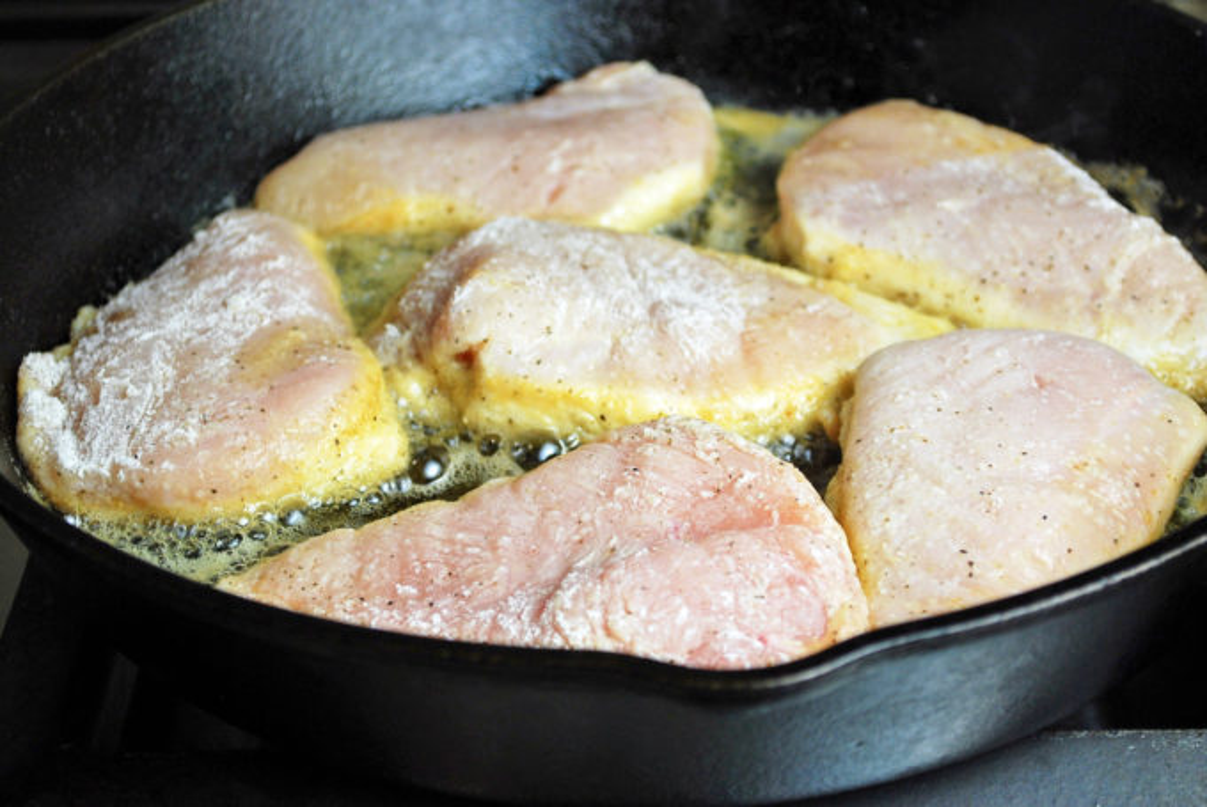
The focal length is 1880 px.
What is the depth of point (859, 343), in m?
0.470
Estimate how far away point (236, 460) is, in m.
0.440
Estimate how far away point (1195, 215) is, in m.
0.522
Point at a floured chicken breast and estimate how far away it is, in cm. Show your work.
Pixel: (602, 559)
Edges: (219, 586), (847, 548)
Size in pixels = sqrt((847 - 219)^2 + (586 - 548)^2) = 629 px
True size ≈ 13.5 cm
Depth = focal length * true size / size in pixels = 1880 * 13.5 / 629 = 40.3 cm
